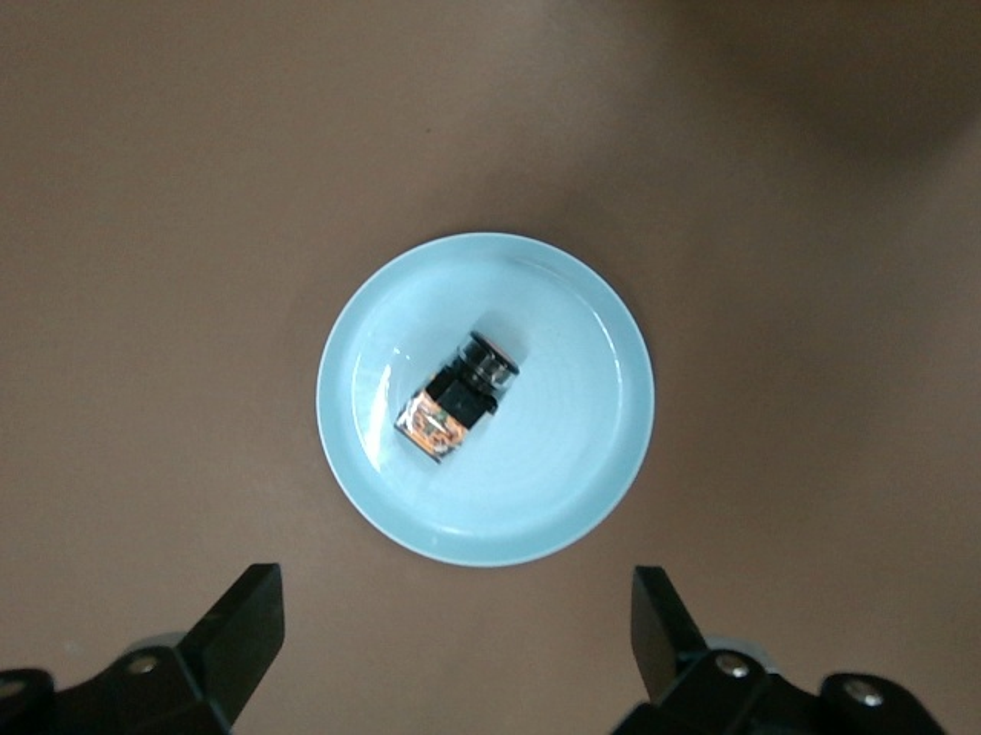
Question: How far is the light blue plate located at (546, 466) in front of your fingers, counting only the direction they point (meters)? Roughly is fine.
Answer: 0.18

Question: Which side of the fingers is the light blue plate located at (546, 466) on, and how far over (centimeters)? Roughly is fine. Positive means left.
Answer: -4

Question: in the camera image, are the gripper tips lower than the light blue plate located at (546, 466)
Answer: yes

